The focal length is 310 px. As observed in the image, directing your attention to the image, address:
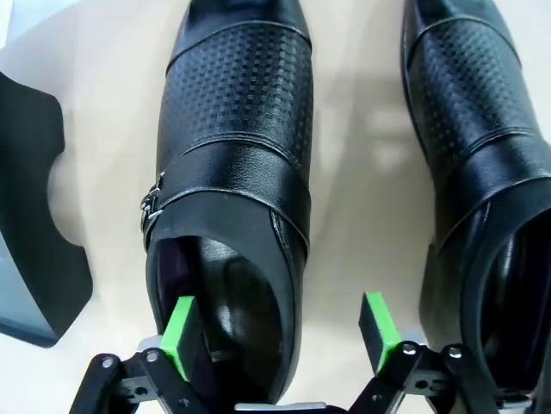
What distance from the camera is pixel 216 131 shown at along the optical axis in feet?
0.42

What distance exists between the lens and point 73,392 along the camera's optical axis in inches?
10.52

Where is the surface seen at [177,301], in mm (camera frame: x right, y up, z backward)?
(-41, -37, -124)

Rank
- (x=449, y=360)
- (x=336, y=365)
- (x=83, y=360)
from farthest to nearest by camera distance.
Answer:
(x=83, y=360)
(x=336, y=365)
(x=449, y=360)

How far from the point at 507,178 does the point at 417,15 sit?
0.11 meters

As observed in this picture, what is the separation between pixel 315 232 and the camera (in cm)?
19.9

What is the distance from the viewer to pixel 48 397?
0.28 metres

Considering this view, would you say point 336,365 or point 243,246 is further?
point 336,365

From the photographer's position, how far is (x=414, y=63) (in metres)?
0.15

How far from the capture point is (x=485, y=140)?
0.11m

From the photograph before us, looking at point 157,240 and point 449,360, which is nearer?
point 449,360

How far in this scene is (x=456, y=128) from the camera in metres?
0.13

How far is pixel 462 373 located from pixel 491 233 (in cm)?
5.7

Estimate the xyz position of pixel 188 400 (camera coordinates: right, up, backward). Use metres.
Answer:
(-0.025, -0.053, -0.076)

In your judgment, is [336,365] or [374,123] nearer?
[374,123]

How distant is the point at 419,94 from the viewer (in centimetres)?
15.1

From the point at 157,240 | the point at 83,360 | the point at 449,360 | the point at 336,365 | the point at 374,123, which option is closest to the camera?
the point at 449,360

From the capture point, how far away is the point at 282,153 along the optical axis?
0.428ft

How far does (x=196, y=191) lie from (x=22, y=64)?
10.02 inches

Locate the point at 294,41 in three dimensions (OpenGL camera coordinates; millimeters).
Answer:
(10, 89, -147)

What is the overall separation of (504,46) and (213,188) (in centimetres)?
17.3

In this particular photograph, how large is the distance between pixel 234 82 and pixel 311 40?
0.07 metres

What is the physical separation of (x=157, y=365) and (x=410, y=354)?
83 millimetres
